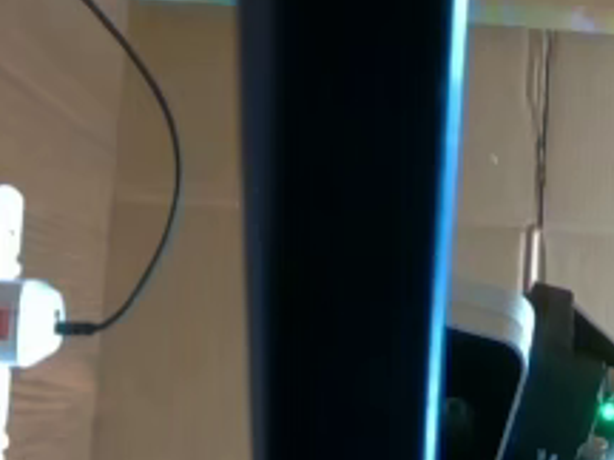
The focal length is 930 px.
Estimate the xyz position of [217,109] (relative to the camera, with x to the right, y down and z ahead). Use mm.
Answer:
(-95, -130, 997)

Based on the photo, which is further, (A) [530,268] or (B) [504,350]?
(A) [530,268]

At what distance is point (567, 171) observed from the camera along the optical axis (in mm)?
958

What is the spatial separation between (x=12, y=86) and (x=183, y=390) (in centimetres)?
43.2

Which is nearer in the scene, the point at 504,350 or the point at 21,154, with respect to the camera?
the point at 504,350

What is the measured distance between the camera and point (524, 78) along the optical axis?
968 millimetres

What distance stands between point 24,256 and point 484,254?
1.554ft

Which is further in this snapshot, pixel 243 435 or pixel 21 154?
pixel 243 435

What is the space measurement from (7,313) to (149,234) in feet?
1.456

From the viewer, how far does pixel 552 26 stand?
970 mm

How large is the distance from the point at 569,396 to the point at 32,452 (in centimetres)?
62.4

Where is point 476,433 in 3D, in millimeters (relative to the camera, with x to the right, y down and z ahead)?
(37, 44, 200)

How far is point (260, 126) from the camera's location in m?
0.050

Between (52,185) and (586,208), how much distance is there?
53.8 cm

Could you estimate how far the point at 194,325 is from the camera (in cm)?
97.9

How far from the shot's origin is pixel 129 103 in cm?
98.5

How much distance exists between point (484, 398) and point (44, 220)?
0.594 metres

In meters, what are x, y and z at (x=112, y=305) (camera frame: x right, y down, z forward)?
(-0.199, 0.077, 0.961)

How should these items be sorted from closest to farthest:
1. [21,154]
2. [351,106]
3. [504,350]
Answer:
[351,106], [504,350], [21,154]

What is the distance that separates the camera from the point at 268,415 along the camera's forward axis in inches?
2.22

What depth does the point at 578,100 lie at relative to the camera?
0.963 metres

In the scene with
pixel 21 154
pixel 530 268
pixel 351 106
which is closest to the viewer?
pixel 351 106

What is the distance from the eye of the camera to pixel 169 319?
0.979 m
